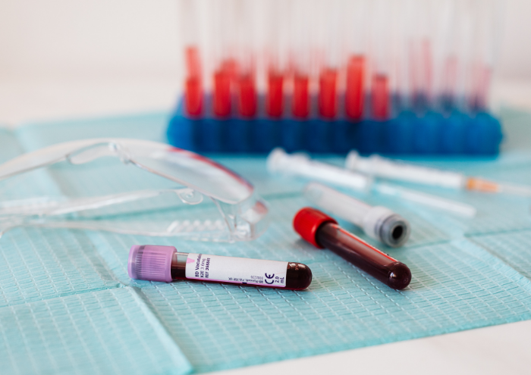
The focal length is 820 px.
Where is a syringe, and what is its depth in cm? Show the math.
Position in the image: (356, 181)
Edge pixels: (268, 157), (474, 211)
Span in the image = sqrt((474 - 268)**2 + (211 - 157)**2) = 213 px
True span ~ 12.4 cm
Distance = focal length * true span / span in the image = 820 * 12.4 / 213 = 47.7 cm
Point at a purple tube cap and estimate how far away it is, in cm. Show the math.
Position in the image: (151, 262)
Edge pixels: (129, 262), (171, 263)
Span in the image = sqrt((171 - 129)**2 + (263 - 262)**2) = 42 px
True span ~ 1.8 cm
Distance = focal length * true span / span in the image = 820 * 1.8 / 42 = 35.1 cm
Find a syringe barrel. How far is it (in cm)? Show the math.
Position in the image: (403, 170)
Edge pixels: (345, 160), (463, 182)
Span in the image = sqrt((463 - 345)**2 + (182 - 160)**2) = 120 px
True span ~ 7.1 cm
Distance = focal length * true span / span in the image = 820 * 7.1 / 120 = 48.5 cm
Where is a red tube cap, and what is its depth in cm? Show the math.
Position in the image: (310, 223)
Edge pixels: (300, 234), (322, 212)
Span in the image = sqrt((322 - 300)**2 + (234 - 212)**2) = 31 px
True span ~ 1.5 cm
Distance = focal length * true span / span in the image = 820 * 1.5 / 31 = 39.7 cm
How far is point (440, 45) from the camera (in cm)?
52.1
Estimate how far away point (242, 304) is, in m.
0.345
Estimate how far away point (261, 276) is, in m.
0.352
